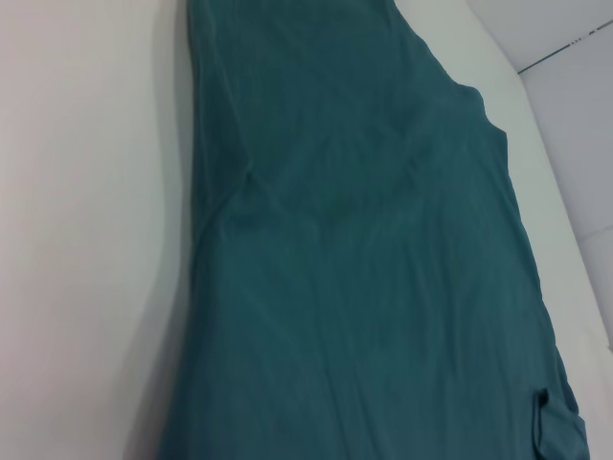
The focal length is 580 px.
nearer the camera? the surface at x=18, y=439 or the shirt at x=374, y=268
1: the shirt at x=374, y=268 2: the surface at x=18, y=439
2
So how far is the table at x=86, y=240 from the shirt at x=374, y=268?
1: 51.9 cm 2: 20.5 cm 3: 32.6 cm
2
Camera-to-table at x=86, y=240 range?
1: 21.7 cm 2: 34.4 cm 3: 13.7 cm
1
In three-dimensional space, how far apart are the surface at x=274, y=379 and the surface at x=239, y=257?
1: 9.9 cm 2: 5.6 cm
2
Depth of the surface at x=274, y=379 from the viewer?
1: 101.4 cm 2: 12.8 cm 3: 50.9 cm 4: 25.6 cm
4
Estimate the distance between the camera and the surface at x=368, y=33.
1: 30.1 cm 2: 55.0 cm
2
